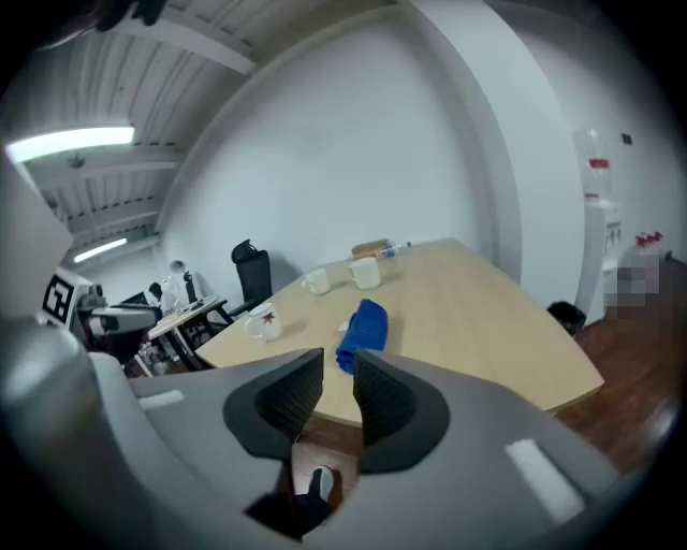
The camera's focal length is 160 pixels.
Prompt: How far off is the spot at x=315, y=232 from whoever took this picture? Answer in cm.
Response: Somewhere near 121.8 cm.

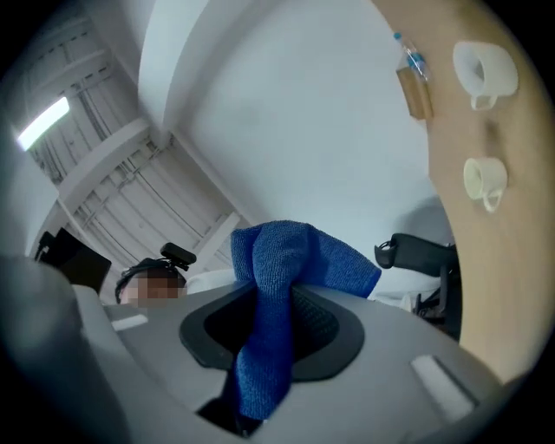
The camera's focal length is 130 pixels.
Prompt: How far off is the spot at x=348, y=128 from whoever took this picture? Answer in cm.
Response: Somewhere near 59.4 cm.

